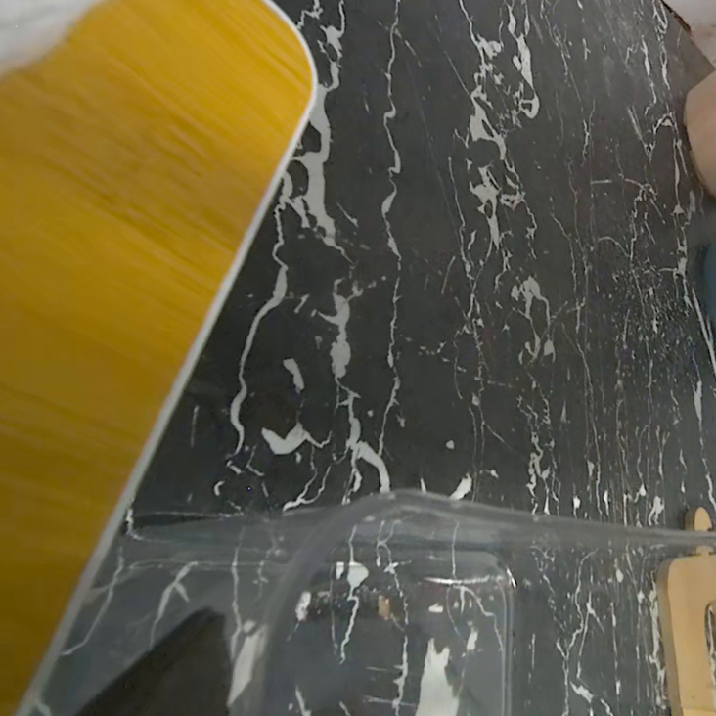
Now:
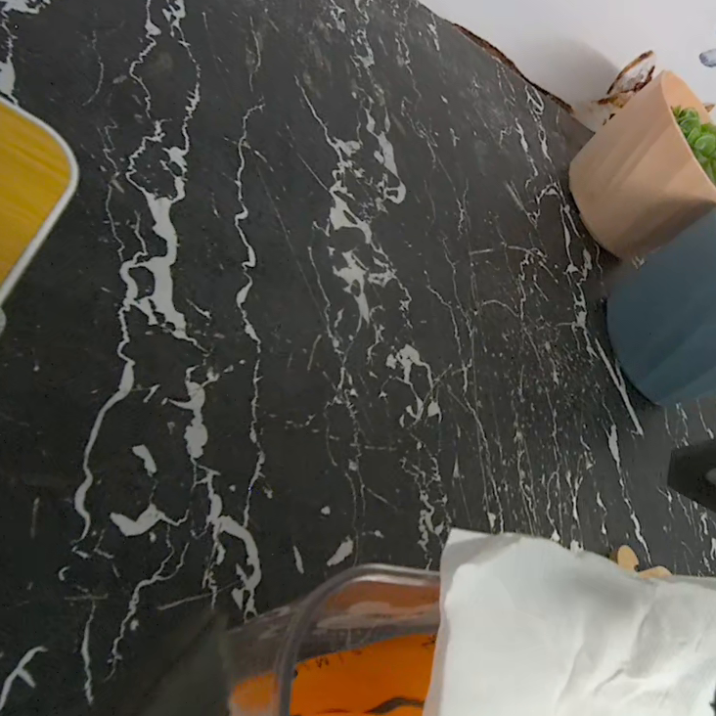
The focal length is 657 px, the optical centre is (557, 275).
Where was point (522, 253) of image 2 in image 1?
[637, 188]
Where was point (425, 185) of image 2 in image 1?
[556, 100]
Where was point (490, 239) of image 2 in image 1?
[610, 169]
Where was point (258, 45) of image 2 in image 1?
out of view
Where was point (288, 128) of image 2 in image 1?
[436, 18]
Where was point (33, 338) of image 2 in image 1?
hidden
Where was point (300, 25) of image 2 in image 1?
out of view
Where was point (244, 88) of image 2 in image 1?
out of view
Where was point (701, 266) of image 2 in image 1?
out of view
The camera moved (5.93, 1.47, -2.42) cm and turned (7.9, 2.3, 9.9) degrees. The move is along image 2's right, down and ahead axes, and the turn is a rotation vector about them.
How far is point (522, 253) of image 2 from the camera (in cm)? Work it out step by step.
Same point in image 1: (637, 188)
Lens distortion: small
Without the rotation = (637, 188) rotated by (-7.9, -2.3, -9.9) degrees = (602, 269)
Shift in x = 602 - 522 = 80 px
Pixels from centre = 602 - 557 = 45 px
Depth = (focal length * move right - pixels from centre * move ahead) / shift = (657 * 5.93 - 45 * (-2.42)) / 80 = (3896.01 - (-108.9)) / 80 = 4004.91 / 80 = 50.1 cm
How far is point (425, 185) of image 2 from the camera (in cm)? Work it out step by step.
Same point in image 1: (556, 100)
Lens distortion: small, but non-square pixels can throw off triangulation
Depth ≈ 43.9 cm
